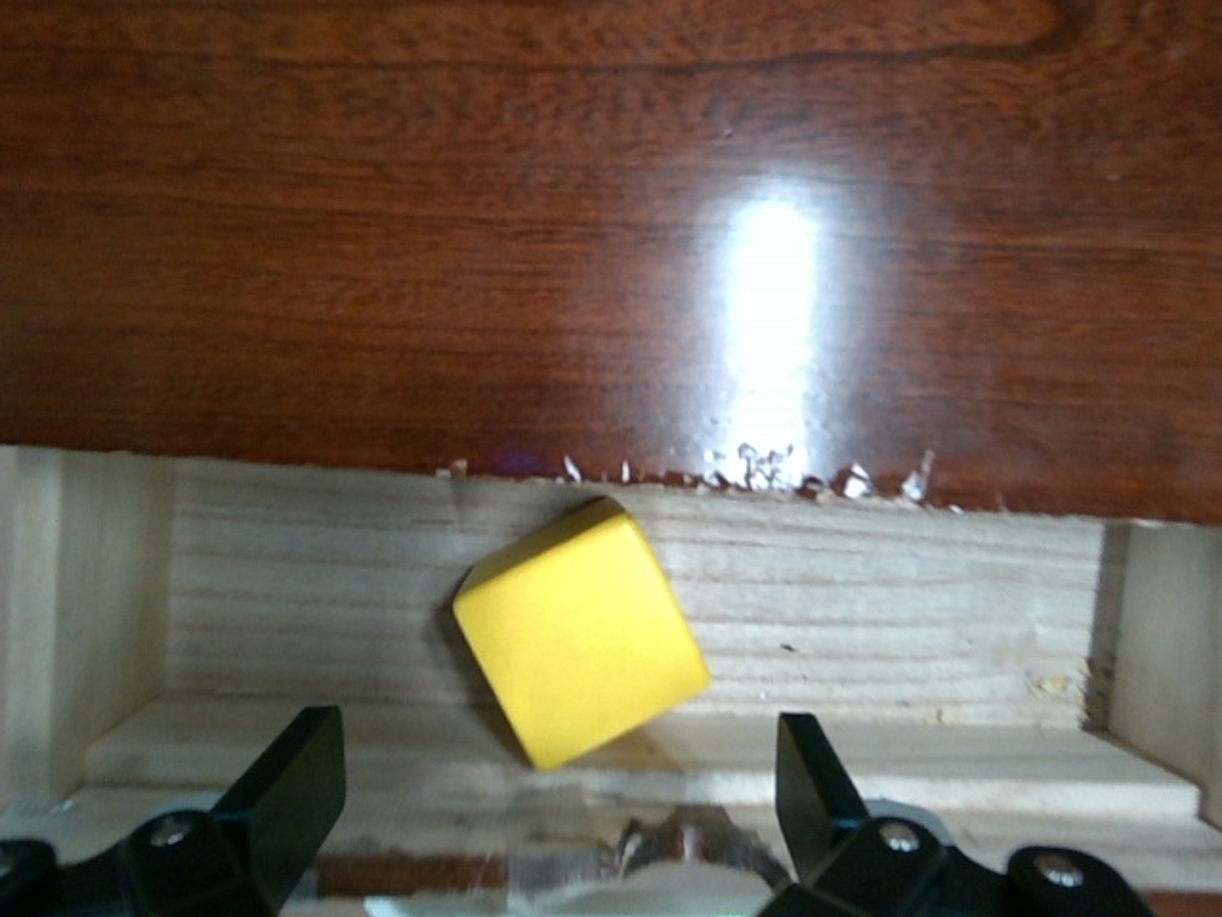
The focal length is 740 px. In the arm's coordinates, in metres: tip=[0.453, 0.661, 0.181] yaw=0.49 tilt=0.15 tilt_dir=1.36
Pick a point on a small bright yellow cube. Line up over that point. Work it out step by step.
Small bright yellow cube: at (579, 631)
Spot straight below the gripper: (564, 705)
Error right in the picture ≈ 0.004 m
Error up in the picture ≈ 0.018 m
Picture right, in the arm's axes = (cos(yaw), sin(yaw)) = (cos(0.49), sin(0.49)) = (0.882, 0.471)
Picture up, in the arm's axes = (-sin(yaw), cos(yaw)) = (-0.471, 0.882)
Move = error right × picture right + error up × picture up = 0.004 × (0.882, 0.471) + 0.018 × (-0.471, 0.882) = (-0.005, 0.018) m
New position = tip + move = (0.453, 0.661) + (-0.005, 0.018) = (0.448, 0.679) m
Length of the move = √((-0.005)² + 0.018²) = 0.019 m
Lined up already (within 0.02 m)? 0.019 < 0.02, so yes
